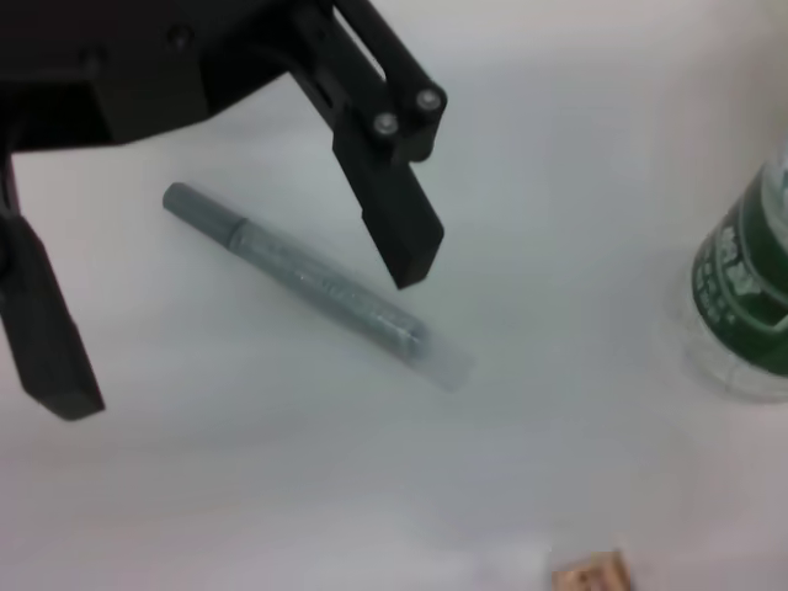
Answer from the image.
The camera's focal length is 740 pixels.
How long is the grey art knife, as best you can tell? Reply in plain English.
I'd say 13.0 cm.

How wide is the grey art knife, for grasping purposes? Reply in plain English.
Close to 1.7 cm.

Say which is more distant from the camera: the grey art knife or the bottle. Reply in plain English.
The grey art knife lies farther out.

